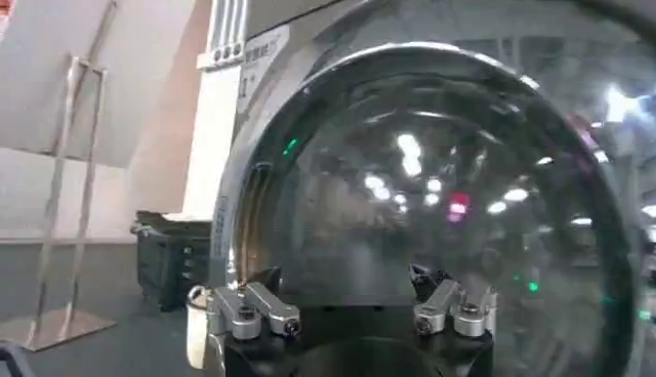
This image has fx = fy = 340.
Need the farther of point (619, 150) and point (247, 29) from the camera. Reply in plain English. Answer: Comparing point (619, 150) with point (247, 29), the object at greater depth is point (247, 29).
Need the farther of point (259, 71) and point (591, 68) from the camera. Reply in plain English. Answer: Comparing point (259, 71) with point (591, 68), the object at greater depth is point (259, 71).
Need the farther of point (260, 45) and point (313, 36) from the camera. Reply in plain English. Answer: Comparing point (260, 45) with point (313, 36), the object at greater depth is point (260, 45).
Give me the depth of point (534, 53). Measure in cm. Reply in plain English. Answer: The distance between the lens and point (534, 53) is 27.5 centimeters.
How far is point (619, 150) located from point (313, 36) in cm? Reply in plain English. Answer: The 3D distance between point (619, 150) and point (313, 36) comes to 36.9 centimeters.
